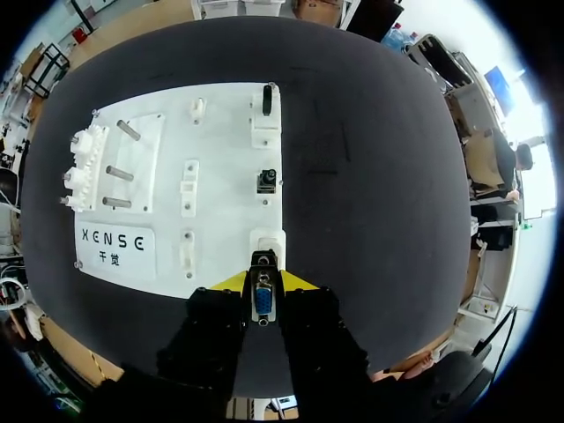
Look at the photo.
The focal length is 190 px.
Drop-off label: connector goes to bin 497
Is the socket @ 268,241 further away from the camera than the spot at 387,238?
No.
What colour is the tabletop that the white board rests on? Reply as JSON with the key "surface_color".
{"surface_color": "dark grey"}
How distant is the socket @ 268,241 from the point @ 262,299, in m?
0.055 m.
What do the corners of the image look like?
Dark and rounded off
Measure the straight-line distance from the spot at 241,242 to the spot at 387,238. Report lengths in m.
0.182 m.
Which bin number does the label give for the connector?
Bin 497
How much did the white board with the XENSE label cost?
The photo doesn't show what the board cost, so I can't tell.
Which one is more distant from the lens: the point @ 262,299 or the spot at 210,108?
The spot at 210,108.
